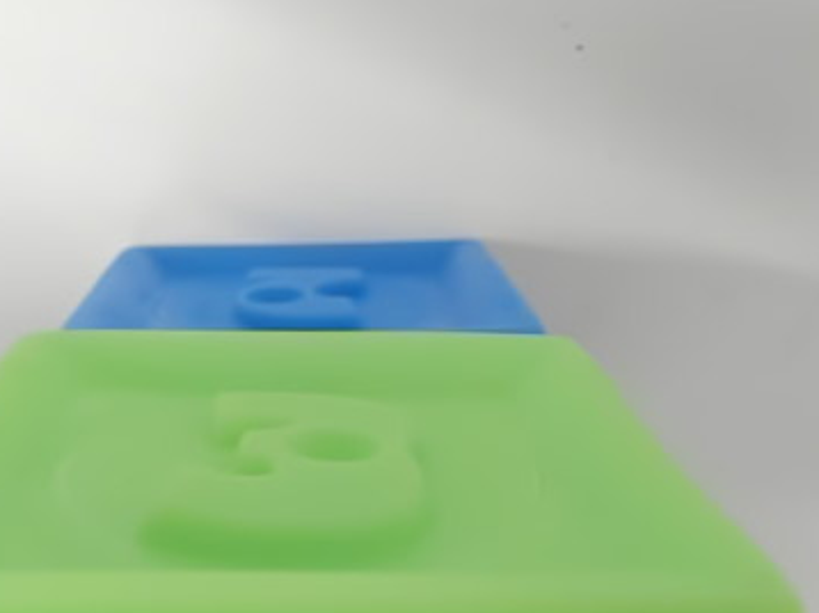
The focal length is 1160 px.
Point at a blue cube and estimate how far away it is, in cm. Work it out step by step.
Pixel: (447, 282)
Edge pixels: (97, 282), (514, 287)
Size in the image = √((514 - 97)² + (287 - 282)²) = 417 px
True size ≈ 5.5 cm
Distance from the camera = focal length · true size / size in the image = 1160 · 5.5 / 417 = 15.3 cm
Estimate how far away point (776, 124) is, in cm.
16.7
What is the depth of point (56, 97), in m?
0.167
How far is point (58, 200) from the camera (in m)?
0.171
